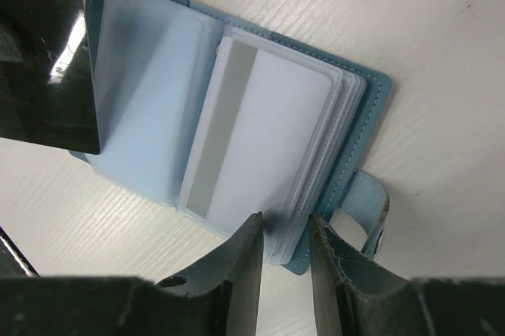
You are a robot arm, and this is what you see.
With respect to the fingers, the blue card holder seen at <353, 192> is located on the right.
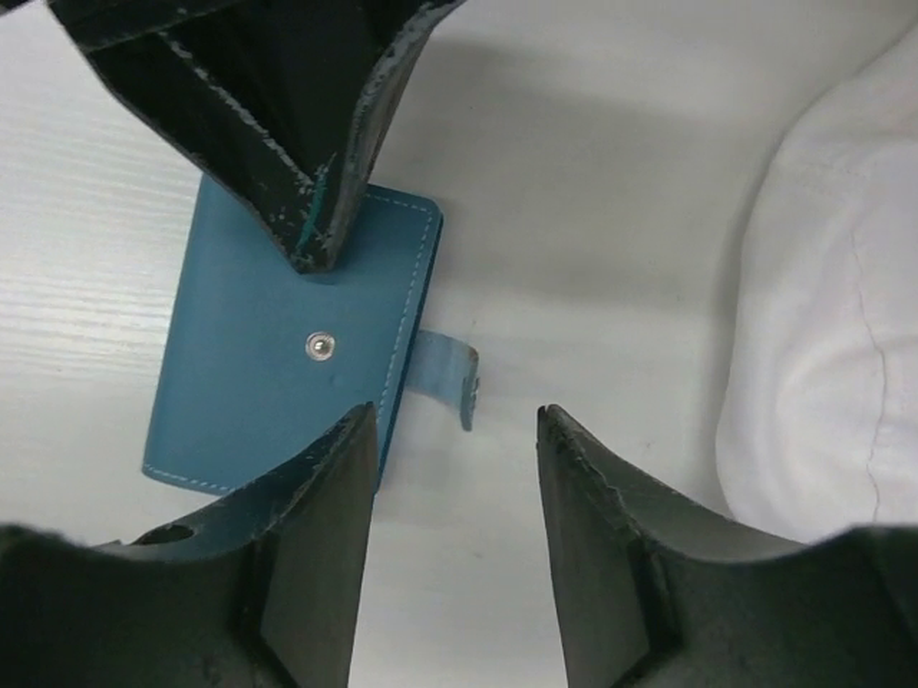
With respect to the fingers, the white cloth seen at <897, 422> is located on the right.
